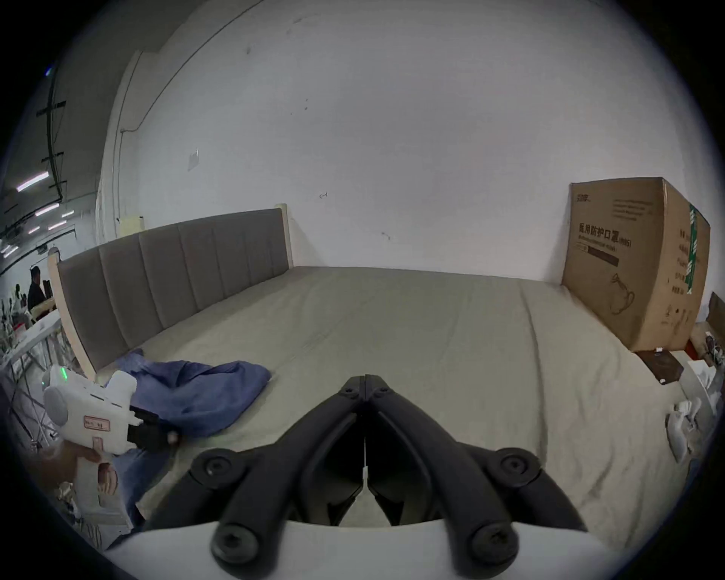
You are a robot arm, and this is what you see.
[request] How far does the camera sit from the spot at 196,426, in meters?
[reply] 0.231 meters
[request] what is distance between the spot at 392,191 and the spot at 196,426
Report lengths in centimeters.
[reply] 107.4 centimeters
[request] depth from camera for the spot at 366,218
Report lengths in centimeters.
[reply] 103.7 centimeters
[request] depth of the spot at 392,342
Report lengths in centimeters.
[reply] 47.5 centimeters
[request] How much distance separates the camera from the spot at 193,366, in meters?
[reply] 0.364 meters
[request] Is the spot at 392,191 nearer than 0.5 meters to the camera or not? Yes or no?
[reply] no
